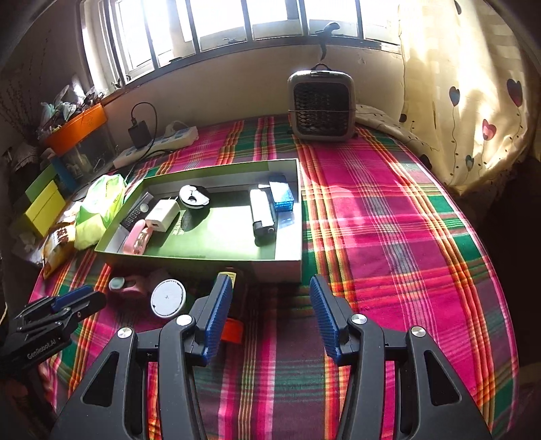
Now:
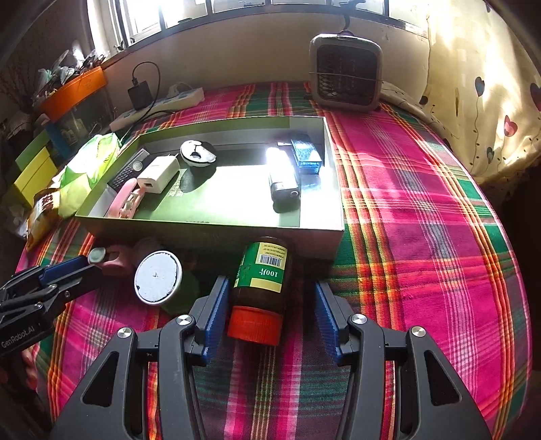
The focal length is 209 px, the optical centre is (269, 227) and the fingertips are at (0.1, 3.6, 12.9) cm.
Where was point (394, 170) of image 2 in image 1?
[362, 198]
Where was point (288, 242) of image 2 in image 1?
[262, 270]
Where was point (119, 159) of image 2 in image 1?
[128, 201]
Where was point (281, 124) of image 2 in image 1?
[262, 168]
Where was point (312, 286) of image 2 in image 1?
[285, 302]
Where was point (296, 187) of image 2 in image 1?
[272, 224]
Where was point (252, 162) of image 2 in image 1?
[239, 203]
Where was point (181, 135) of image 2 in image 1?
[179, 179]
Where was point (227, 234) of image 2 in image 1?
[218, 267]
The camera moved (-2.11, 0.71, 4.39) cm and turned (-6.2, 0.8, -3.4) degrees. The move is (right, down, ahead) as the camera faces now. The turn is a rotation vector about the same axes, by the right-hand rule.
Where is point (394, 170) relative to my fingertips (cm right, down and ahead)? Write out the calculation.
Match in image 1: (362, 198)
Lens distortion: too large to triangulate
Estimated depth ≈ 19.0 cm
Right of the camera ≈ 13.5 cm
Down from the camera ≈ -6.1 cm
Offset = (right, down, depth) - fingertips = (13.5, -6.1, 19.0) - (0.1, 3.6, 12.9) = (13.4, -9.7, 6.1) cm
Is that point where the fingertips would close? no
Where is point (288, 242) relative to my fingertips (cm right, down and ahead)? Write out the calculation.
Match in image 1: (262, 270)
Lens distortion: small
With the camera's turn undone = (262, 270) rotated by (6.2, -0.8, 3.4) degrees = (257, 246)
Disparity in x = 257 - 288 = -31 px
Pixels from centre = 257 - 269 = -12 px
Depth = (focal length * move right - pixels from centre * move ahead) / disparity = (209 * (-2.11) - (-12) * 4.39) / (-31) = (-440.99 - (-52.68)) / (-31) = -388.31 / (-31) = 12.5 cm
Right of the camera = (x - centre x) * depth / focal length = (288 - 269) * 12.5 / 209 = 1.1 cm
Down from the camera = (y - centre y) * depth / focal length = (242 - 227) * 12.5 / 209 = 0.9 cm
Offset = (right, down, depth) - fingertips = (1.1, 0.9, 12.5) - (0.1, 3.6, 12.9) = (1.0, -2.7, -0.4) cm
Is that point where the fingertips would close? no
